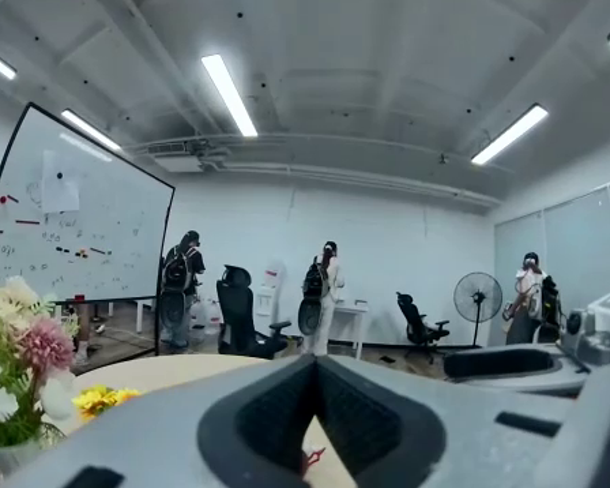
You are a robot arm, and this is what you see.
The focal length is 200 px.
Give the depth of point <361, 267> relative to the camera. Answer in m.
I'd estimate 3.293 m.
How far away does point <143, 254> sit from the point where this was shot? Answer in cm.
It's roughly 127.3 cm from the lens.
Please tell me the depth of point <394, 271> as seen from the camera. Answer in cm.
Roughly 323.8 cm from the viewpoint.
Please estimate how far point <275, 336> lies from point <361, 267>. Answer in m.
I get 2.029 m.
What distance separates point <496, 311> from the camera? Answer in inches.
I'd estimate 89.9 in.
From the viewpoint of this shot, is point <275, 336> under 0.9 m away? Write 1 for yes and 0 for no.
0
